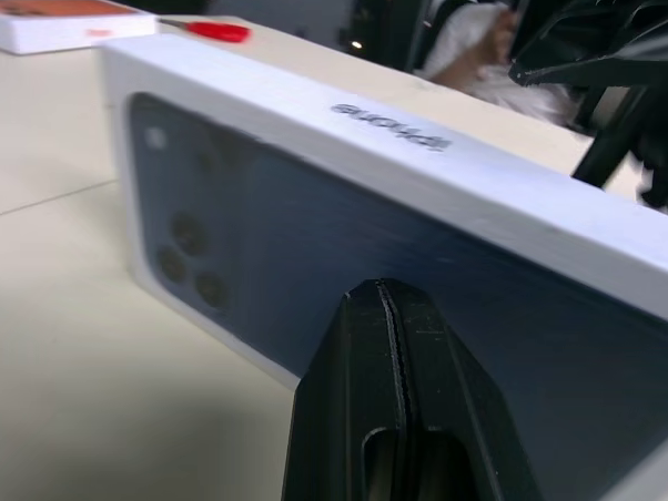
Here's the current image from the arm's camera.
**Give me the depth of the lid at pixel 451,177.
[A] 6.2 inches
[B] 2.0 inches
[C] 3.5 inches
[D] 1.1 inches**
C

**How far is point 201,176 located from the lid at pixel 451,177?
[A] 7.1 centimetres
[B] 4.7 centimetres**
A

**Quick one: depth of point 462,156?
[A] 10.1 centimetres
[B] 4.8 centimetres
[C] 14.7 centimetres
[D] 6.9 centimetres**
A

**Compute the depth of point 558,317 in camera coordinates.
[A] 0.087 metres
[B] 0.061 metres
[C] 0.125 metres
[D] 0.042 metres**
A

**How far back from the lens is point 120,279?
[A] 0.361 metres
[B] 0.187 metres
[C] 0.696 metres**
B

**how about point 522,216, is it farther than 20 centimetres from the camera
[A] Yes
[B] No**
B

